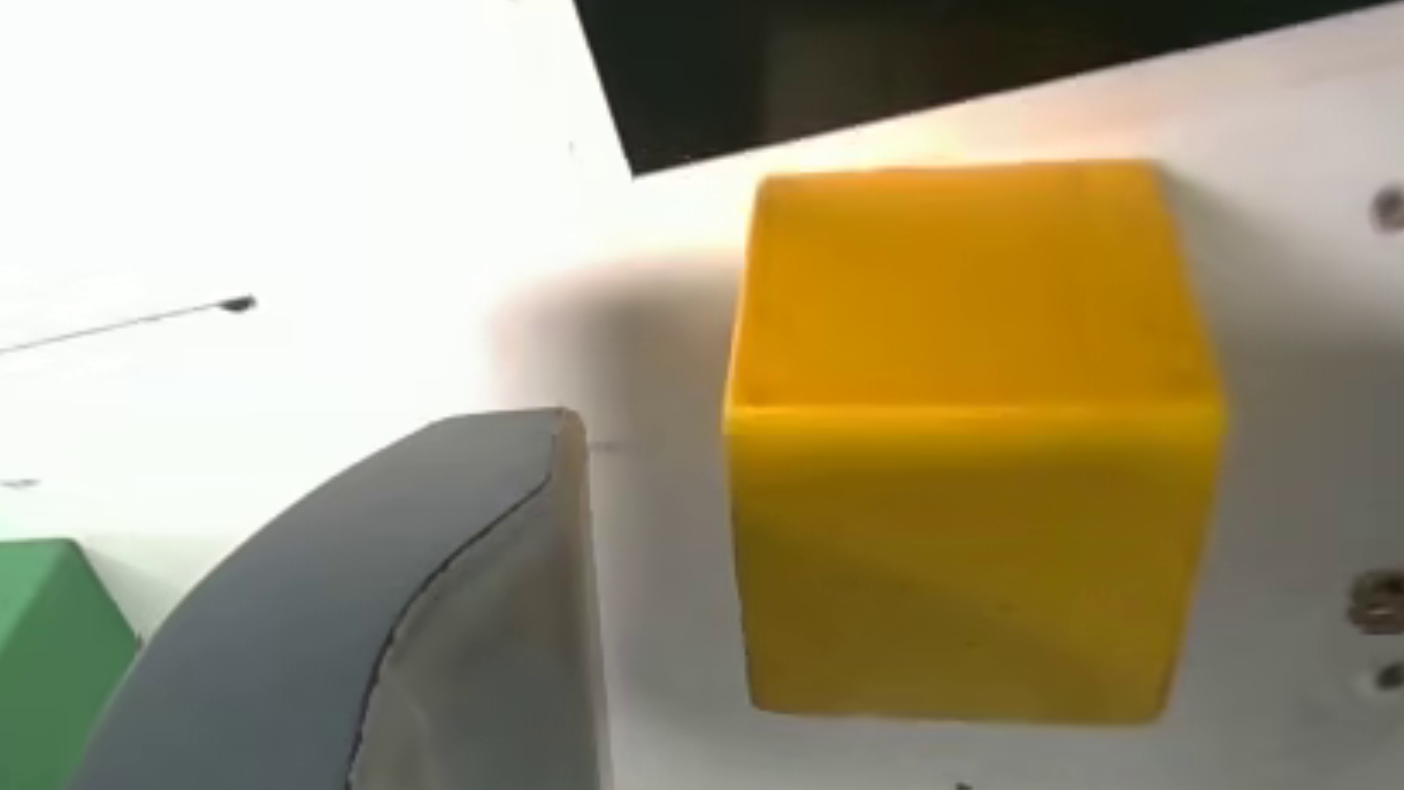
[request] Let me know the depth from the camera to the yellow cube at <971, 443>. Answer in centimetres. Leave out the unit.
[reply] 10.8
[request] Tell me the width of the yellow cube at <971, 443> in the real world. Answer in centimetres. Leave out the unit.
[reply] 3.9
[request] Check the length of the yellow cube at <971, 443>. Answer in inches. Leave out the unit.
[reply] 2.1
